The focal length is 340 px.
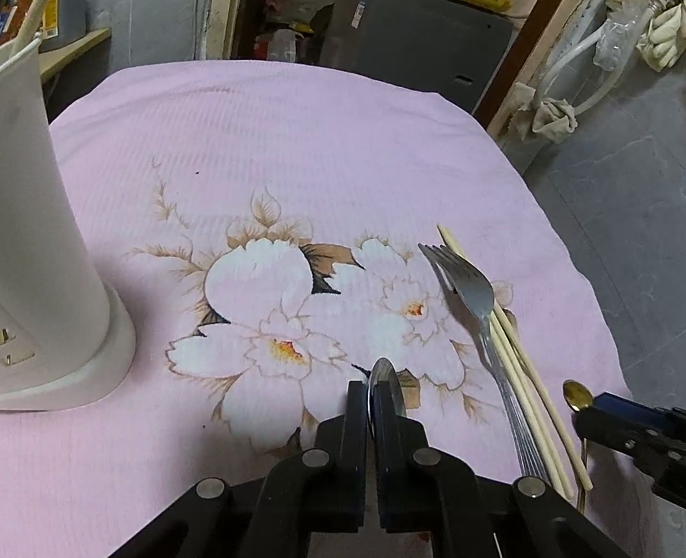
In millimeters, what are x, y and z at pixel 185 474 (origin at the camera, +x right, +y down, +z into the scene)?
(-61, 72, 103)

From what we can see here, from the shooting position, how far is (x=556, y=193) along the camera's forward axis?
72.0 centimetres

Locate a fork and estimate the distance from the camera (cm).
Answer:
(469, 301), 17.0 cm

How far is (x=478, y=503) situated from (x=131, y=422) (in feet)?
0.420

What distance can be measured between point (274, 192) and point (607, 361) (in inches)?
10.49

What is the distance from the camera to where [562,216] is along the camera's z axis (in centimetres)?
70.4

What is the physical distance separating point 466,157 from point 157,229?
0.896ft

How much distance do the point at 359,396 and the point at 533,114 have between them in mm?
750

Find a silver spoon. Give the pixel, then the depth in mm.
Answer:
(383, 369), 138 mm

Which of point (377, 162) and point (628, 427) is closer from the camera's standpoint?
point (628, 427)

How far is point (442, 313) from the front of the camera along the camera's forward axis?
7.04 inches

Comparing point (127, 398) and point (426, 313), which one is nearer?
point (127, 398)

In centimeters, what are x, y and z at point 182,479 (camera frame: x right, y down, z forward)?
(-6.3, 7.4, 10.1)

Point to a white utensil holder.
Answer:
[5, 230]

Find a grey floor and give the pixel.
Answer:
(675, 197)

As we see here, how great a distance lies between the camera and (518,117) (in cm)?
63.4

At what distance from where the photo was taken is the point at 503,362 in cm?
16.1

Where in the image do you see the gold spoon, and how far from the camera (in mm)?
(578,396), 157 mm

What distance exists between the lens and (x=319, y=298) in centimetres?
16.2

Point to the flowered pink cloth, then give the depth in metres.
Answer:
(274, 142), 0.229 metres

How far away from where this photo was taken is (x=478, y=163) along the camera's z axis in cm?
30.2

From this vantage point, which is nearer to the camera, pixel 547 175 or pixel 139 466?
pixel 139 466

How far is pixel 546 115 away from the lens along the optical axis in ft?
1.859
